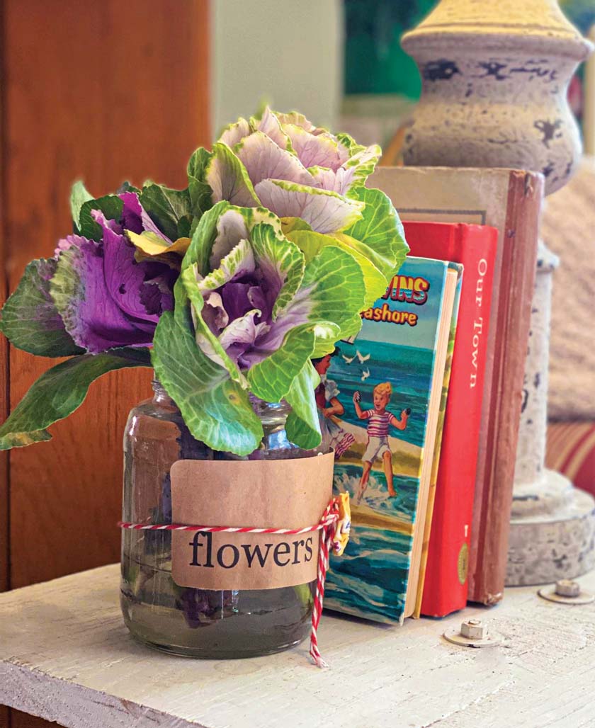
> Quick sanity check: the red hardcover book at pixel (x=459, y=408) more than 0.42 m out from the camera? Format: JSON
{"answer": true}
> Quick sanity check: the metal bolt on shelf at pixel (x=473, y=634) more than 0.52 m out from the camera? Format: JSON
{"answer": true}
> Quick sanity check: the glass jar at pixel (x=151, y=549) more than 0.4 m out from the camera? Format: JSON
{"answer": true}
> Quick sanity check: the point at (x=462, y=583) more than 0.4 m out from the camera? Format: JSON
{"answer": true}
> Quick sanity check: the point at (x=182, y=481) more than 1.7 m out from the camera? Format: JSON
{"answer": false}
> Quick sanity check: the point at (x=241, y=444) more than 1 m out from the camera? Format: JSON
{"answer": false}
